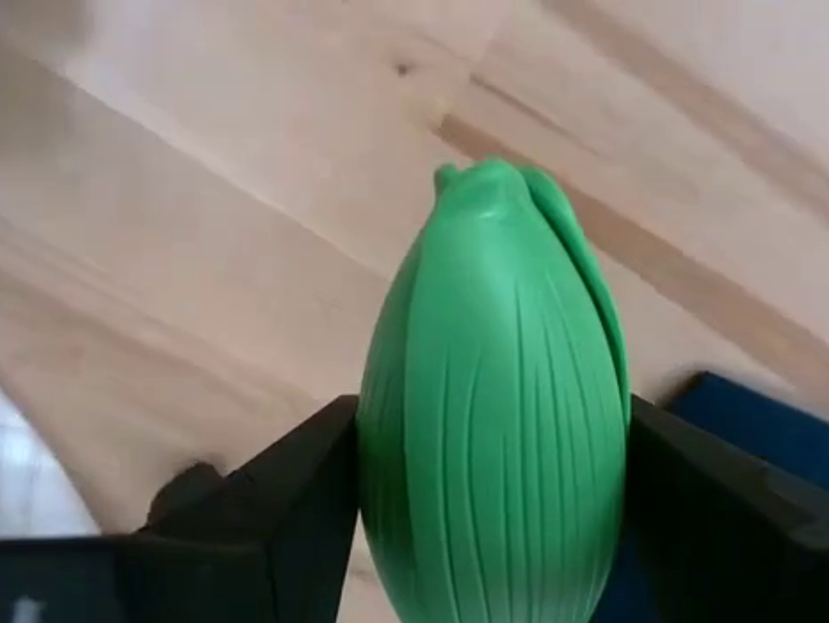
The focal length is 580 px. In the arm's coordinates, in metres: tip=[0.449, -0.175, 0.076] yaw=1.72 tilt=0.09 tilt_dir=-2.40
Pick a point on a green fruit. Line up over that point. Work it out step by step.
Green fruit: at (493, 401)
Spot straight below the gripper: (493, 420)
Gap right in the picture ≈ -0.002 m
Gap up in the picture ≈ 0.015 m
Picture right, in the arm's axes = (cos(yaw), sin(yaw)) = (cos(1.72), sin(1.72)) = (-0.149, 0.989)
Picture up, in the arm's axes = (-sin(yaw), cos(yaw)) = (-0.989, -0.149)
Move = gap right × picture right + gap up × picture up = -0.002 × (-0.149, 0.989) + 0.015 × (-0.989, -0.149) = (-0.015, -0.004) m
Goal = tip + move = (0.449, -0.175) + (-0.015, -0.004) = (0.434, -0.179) m
Length of the move = √((-0.015)² + (-0.004)²) = 0.016 m
Lined up before moving (within 0.02 m)? 0.016 < 0.02, so yes
